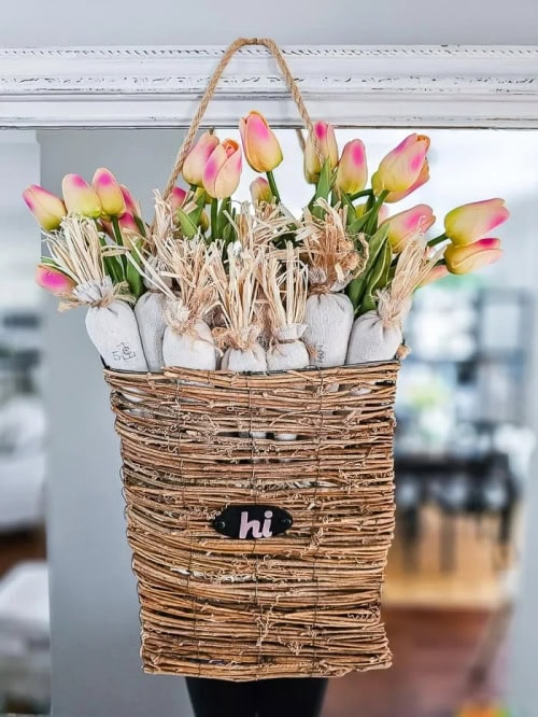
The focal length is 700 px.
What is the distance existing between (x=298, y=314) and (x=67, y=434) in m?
0.41

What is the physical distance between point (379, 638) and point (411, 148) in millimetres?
488

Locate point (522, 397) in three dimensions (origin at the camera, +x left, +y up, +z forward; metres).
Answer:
(-0.31, -0.05, 0.87)

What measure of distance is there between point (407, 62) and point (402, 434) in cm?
44

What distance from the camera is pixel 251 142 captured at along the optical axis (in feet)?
2.29

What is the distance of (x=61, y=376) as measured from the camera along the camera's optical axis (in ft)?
2.92

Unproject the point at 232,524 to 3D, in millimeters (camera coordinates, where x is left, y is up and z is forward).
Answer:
(34, -158, 666)

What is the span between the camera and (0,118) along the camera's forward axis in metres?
0.86

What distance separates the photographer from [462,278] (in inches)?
34.2

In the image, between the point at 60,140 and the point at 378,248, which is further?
the point at 60,140

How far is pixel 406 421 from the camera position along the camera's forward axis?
2.85ft

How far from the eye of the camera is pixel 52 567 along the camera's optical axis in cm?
90

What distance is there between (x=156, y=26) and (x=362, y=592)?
2.26 feet

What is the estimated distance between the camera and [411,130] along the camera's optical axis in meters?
0.84

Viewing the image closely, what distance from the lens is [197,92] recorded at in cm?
84

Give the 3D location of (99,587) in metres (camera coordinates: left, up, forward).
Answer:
(0.22, -0.29, 0.90)

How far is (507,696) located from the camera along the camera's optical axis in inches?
35.8

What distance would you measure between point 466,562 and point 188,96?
2.17 feet

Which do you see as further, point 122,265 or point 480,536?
point 480,536

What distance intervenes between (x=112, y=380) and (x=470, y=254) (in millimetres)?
371

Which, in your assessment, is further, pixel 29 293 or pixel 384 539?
pixel 29 293
